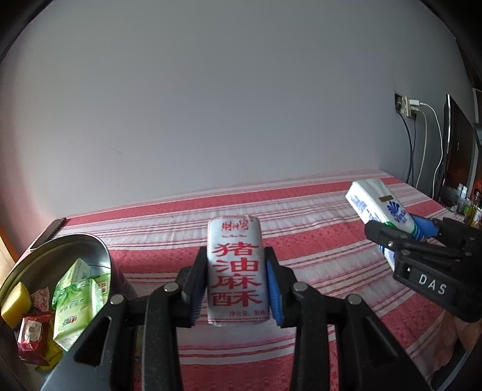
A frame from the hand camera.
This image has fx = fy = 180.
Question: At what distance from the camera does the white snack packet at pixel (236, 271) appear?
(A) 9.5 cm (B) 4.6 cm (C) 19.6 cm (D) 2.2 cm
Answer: (A)

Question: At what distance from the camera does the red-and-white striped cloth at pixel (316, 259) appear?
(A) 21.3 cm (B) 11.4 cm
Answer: (A)

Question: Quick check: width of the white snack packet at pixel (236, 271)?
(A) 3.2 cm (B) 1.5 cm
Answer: (A)

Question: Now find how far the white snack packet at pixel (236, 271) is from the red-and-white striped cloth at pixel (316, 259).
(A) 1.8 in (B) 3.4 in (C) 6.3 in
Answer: (C)

